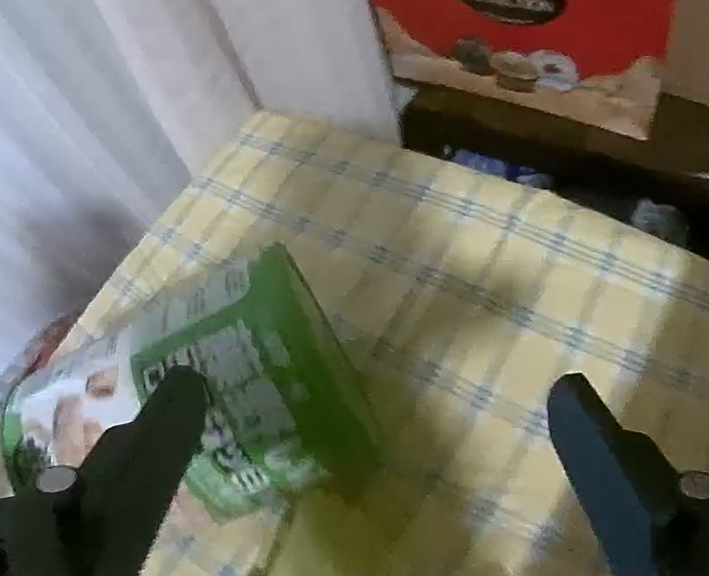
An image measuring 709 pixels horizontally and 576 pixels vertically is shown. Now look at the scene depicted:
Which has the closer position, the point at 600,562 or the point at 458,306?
the point at 600,562

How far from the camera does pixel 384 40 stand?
0.567 m

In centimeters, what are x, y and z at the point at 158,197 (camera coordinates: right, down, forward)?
(-17.4, -7.7, 44.0)

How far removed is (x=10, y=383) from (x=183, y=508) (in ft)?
1.410

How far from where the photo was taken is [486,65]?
52.8 centimetres

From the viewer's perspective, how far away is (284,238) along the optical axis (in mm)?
316

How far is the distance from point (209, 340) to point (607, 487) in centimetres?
13.5

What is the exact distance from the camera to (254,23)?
1.176 feet

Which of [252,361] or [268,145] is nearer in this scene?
[252,361]

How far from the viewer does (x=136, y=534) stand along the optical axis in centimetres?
7.7

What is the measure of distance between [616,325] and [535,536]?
0.362 ft

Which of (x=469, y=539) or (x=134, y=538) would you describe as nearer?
(x=134, y=538)

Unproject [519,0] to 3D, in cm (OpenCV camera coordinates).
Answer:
(15.7, -27.1, 43.0)

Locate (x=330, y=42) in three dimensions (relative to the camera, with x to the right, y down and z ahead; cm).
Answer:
(-2.2, -21.2, 42.3)

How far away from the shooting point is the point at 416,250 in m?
0.288

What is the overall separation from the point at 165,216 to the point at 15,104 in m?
0.156

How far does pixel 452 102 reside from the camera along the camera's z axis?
1.940 feet

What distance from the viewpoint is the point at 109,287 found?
335 mm

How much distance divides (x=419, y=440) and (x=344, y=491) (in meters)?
0.042

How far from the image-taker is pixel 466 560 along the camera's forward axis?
20.6 centimetres

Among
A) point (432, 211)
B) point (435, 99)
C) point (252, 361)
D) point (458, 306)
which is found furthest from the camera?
point (435, 99)

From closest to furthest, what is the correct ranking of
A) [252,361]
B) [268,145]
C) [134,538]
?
[134,538] < [252,361] < [268,145]

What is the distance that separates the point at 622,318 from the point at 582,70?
339 millimetres
